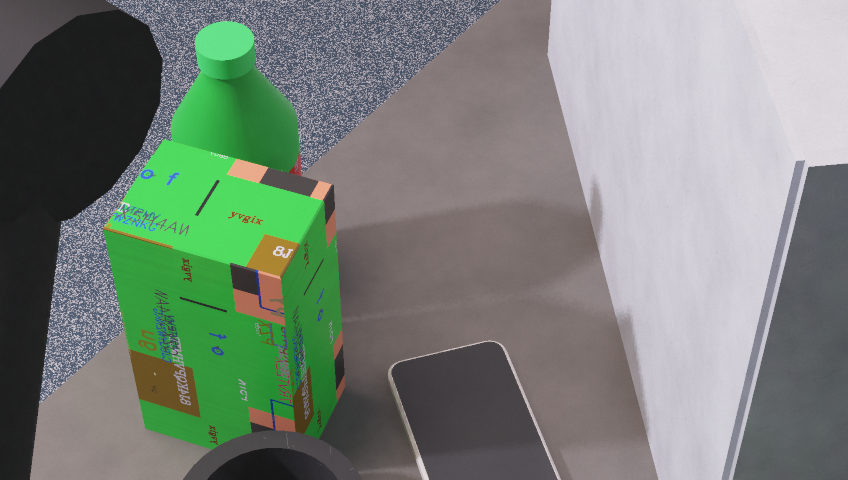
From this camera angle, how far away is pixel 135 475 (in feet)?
2.971

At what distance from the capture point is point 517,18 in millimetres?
1159

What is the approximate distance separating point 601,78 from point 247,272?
10.76 inches

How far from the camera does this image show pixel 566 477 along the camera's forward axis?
905mm

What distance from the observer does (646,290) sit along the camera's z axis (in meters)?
0.890

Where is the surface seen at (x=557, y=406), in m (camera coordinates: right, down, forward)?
(0.075, 0.093, 0.937)

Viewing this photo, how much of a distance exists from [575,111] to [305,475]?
312mm

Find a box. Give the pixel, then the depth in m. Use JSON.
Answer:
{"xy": [228, 296], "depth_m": 0.807}

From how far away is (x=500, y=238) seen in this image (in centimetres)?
102.2

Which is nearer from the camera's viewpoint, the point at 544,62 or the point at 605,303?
the point at 605,303

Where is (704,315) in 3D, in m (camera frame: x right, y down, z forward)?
(0.129, 0.035, 0.770)

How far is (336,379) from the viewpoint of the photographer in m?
0.923

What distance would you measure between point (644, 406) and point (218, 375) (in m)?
0.237

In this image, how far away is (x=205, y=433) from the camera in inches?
35.68

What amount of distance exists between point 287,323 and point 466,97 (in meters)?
0.338

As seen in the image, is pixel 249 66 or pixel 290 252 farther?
pixel 249 66

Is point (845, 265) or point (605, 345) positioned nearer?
point (845, 265)

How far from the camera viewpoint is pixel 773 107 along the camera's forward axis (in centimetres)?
63.5
